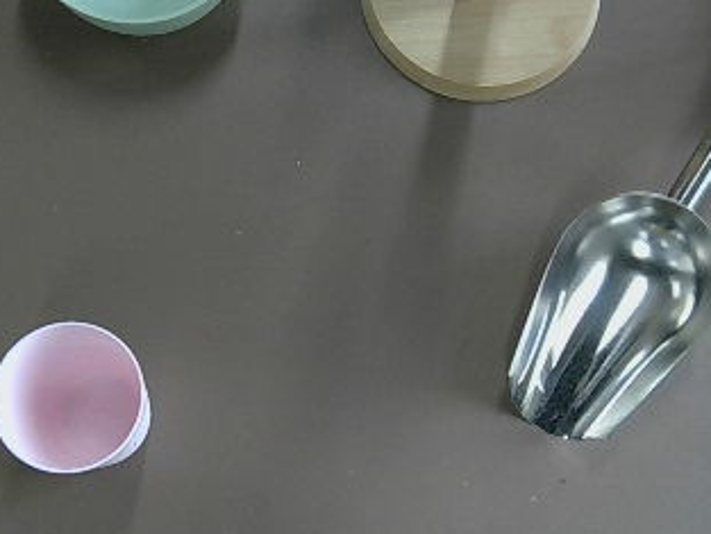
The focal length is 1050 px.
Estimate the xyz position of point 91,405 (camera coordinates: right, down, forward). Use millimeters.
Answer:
(-152, 80, 605)

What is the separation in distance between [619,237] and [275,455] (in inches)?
9.18

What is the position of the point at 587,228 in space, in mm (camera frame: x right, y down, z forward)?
(131, -22, 597)

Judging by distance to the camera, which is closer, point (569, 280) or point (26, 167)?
point (569, 280)

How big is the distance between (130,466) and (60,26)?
277 mm

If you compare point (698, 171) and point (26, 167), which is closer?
point (698, 171)

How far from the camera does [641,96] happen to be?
2.173 feet

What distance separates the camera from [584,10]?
2.179 ft

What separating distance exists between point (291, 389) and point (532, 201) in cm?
18.6

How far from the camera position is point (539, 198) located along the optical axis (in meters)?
0.644

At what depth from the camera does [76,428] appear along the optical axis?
60.0cm

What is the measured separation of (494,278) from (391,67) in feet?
0.485

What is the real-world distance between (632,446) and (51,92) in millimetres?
410

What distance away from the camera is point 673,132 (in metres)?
0.657

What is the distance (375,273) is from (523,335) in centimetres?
9.7

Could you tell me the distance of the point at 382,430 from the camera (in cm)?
60.6

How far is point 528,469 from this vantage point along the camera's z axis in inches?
23.71

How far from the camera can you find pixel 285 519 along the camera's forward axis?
592 millimetres

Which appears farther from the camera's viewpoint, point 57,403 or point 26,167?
point 26,167

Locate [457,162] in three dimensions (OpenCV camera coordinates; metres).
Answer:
(0.063, -0.064, 0.648)

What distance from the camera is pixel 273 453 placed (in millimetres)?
601
